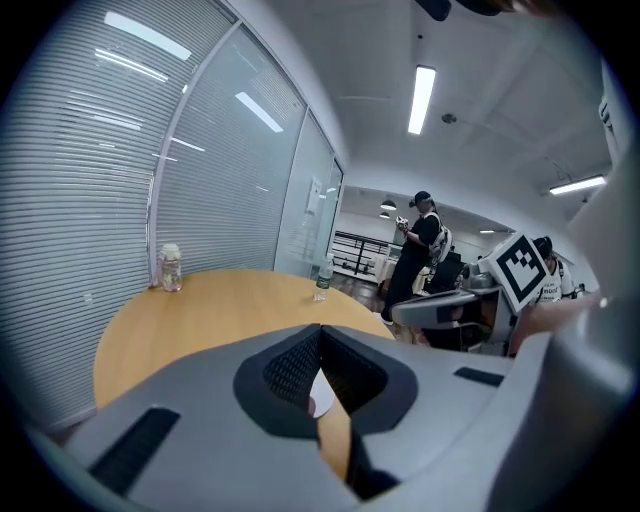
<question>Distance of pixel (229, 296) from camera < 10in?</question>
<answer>no</answer>
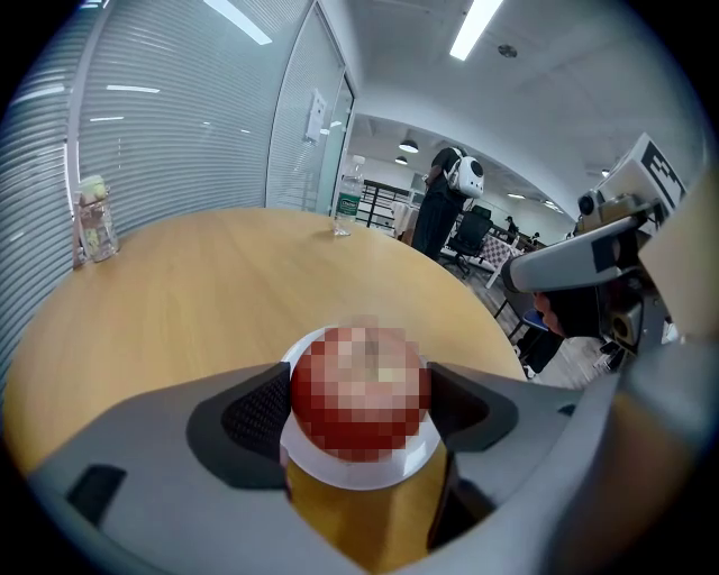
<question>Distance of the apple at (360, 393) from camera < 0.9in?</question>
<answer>no</answer>
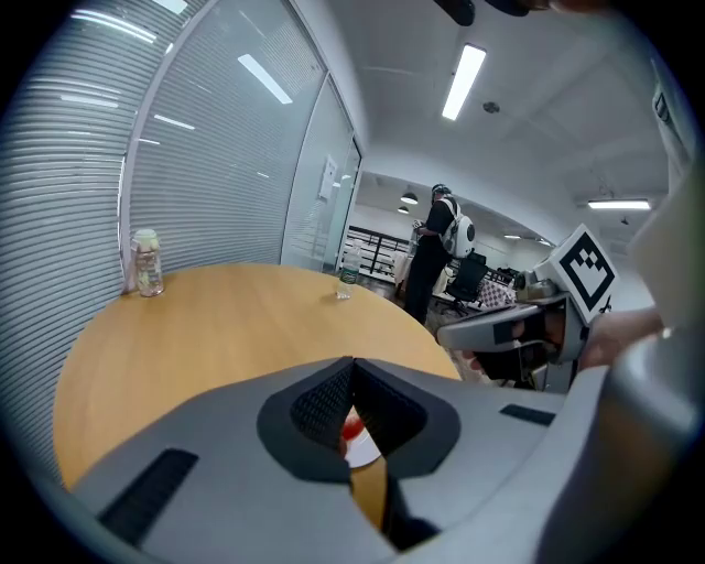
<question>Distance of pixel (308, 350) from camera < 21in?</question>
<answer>yes</answer>
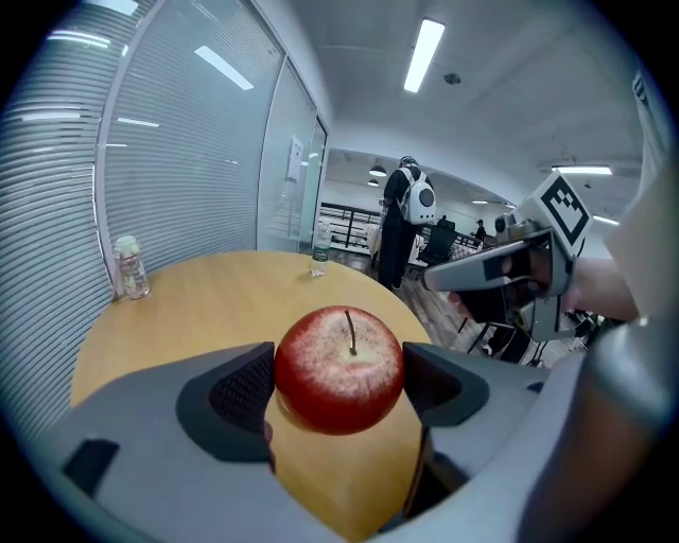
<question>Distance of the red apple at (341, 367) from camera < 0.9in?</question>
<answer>no</answer>
